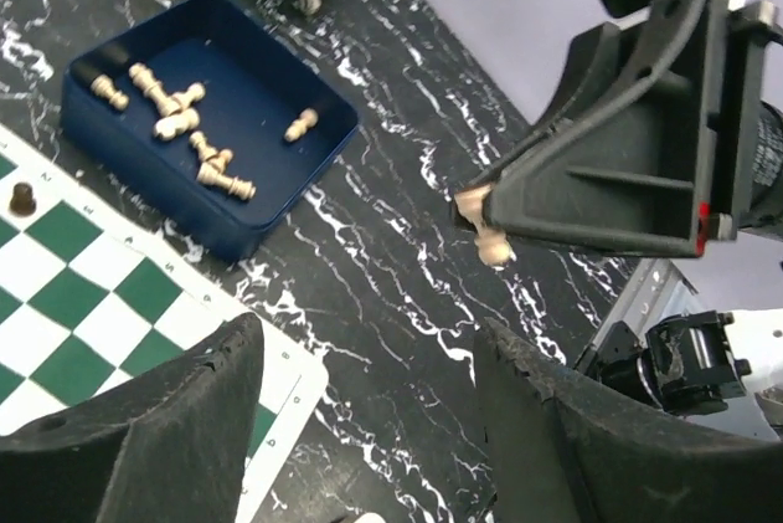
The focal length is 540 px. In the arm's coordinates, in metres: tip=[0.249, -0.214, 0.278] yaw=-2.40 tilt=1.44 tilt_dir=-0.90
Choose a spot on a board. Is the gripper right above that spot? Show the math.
Board: at (57, 309)
Spot straight below the gripper: (166, 472)
Error right in the picture ≈ -0.089 m
Error up in the picture ≈ 0.094 m
Picture right, in the arm's axes = (cos(yaw), sin(yaw)) = (cos(-2.40), sin(-2.40)) = (-0.737, -0.675)
Picture up, in the arm's axes = (-sin(yaw), cos(yaw)) = (0.675, -0.737)
Move = error right · picture right + error up · picture up = -0.089 · (-0.737, -0.675) + 0.094 · (0.675, -0.737) = (0.129, -0.009) m
Target = tip + move = (0.249, -0.214) + (0.129, -0.009) = (0.378, -0.223) m
Length of the move = √(0.129² + (-0.009)²) = 0.129 m
Lined up (within 0.02 m)? 0.129 ≥ 0.02, so no
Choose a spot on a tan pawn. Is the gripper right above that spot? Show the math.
Tan pawn: at (495, 250)
Spot straight below the gripper: (166, 472)
Error right in the picture ≈ 0.049 m
Error up in the picture ≈ 0.039 m
Picture right, in the arm's axes = (cos(yaw), sin(yaw)) = (cos(-2.40), sin(-2.40)) = (-0.737, -0.675)
Picture up, in the arm's axes = (-sin(yaw), cos(yaw)) = (0.675, -0.737)
Move = error right · picture right + error up · picture up = 0.049 · (-0.737, -0.675) + 0.039 · (0.675, -0.737) = (-0.010, -0.062) m
Target = tip + move = (0.249, -0.214) + (-0.010, -0.062) = (0.239, -0.276) m
Length of the move = √((-0.010)² + (-0.062)²) = 0.063 m
Lined up (within 0.02 m)? 0.063 ≥ 0.02, so no
